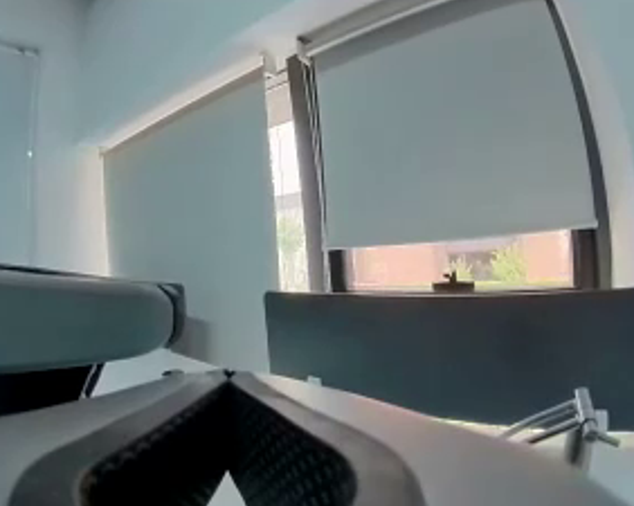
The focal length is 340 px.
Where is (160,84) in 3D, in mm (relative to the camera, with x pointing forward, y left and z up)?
(1114, 588, 655)

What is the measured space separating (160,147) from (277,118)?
624mm

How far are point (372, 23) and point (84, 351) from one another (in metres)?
1.063

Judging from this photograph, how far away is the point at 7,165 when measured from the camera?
128.0cm

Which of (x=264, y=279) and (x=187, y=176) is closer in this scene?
(x=264, y=279)

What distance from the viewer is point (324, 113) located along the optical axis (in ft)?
3.292

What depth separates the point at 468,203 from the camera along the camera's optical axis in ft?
2.774

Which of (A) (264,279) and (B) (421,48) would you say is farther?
(A) (264,279)

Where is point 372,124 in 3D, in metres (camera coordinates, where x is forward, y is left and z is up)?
(0.939, -0.166, 0.361)

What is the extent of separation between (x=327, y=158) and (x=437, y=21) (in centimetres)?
50.3

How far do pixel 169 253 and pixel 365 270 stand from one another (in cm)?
82.1

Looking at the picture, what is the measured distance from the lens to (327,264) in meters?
1.054

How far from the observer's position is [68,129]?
1531 millimetres

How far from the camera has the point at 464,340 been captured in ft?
2.005

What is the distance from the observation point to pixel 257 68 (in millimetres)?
1053

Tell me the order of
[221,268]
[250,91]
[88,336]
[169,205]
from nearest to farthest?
[88,336] < [250,91] < [221,268] < [169,205]

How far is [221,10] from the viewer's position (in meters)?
0.924

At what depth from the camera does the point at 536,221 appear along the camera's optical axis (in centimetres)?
77.9

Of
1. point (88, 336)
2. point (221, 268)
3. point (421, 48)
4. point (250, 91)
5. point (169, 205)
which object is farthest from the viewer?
point (169, 205)

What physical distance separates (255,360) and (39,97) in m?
1.834

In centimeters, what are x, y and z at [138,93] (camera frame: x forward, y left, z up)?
(120.1, 74.1, 67.8)

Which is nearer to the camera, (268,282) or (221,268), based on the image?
(268,282)

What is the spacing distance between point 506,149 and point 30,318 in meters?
0.936
